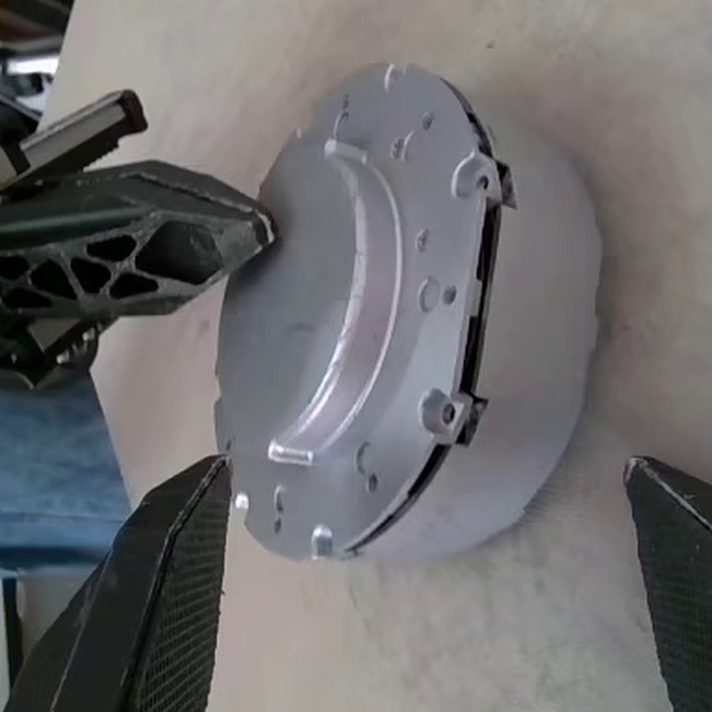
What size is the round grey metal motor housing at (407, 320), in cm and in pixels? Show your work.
Real size ≈ 8.1 cm
Endpoints: (394, 557), (422, 70)
Apparent size = √((422 − 394)² + (557 − 70)²) = 488 px
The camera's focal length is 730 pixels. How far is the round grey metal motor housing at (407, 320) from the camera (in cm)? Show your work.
Depth = focal length × real size / apparent size = 730 × 8.1 / 488 = 12.1 cm
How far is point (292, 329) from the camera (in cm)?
13.1
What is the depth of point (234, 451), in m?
0.15
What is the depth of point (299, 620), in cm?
18.3
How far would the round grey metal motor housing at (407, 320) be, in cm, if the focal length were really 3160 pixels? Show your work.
Depth = focal length × real size / apparent size = 3160 × 8.1 / 488 = 52.5 cm
